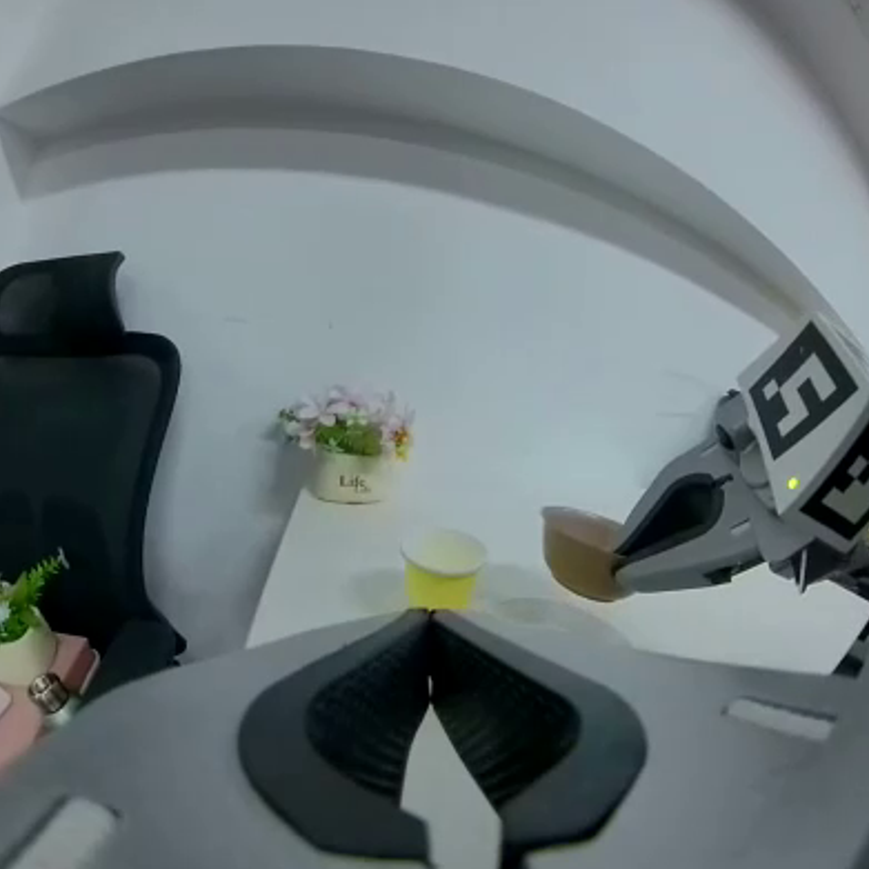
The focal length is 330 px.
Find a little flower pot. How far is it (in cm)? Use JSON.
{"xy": [345, 478], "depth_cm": 51.1}
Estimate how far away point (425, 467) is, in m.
0.657
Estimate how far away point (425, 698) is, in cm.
9.8
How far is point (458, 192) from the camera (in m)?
0.552
